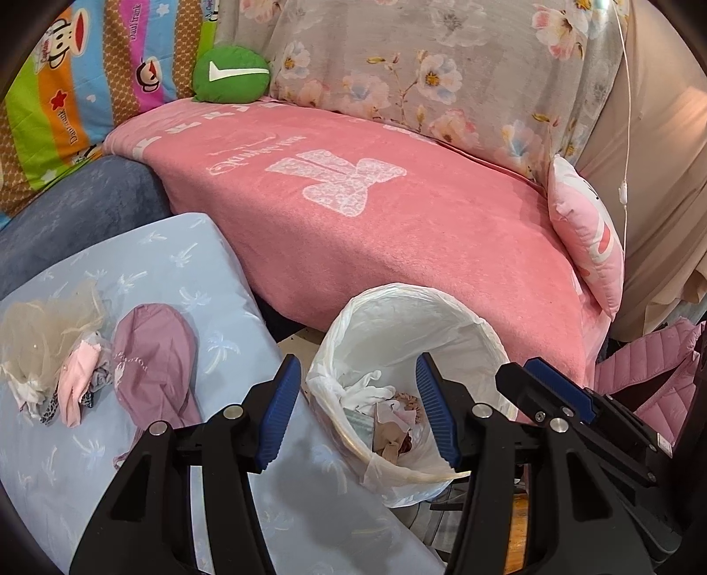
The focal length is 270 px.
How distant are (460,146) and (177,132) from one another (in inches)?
35.63

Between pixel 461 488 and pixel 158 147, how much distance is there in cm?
147.1

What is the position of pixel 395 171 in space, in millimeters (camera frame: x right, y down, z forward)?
(79, -259, 558)

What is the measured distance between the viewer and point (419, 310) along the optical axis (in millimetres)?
379

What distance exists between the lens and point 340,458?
216 millimetres

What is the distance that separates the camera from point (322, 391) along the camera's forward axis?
0.787 ft

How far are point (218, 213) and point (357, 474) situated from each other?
486mm

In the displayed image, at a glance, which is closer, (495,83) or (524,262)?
(524,262)

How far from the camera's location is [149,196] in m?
0.550

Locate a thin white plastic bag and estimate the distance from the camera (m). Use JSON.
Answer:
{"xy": [464, 319], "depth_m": 0.356}

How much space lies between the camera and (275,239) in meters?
0.435

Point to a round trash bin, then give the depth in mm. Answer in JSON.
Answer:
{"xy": [411, 336], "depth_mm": 415}

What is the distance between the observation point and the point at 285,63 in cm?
78.4

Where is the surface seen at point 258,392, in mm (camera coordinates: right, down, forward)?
(-38, 38, 91)

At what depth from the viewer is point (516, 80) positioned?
1.776 ft

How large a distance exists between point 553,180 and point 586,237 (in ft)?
0.677

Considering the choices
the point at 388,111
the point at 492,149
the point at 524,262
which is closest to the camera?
the point at 524,262

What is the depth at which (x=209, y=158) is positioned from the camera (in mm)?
458

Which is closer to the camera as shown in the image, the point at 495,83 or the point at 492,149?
the point at 495,83
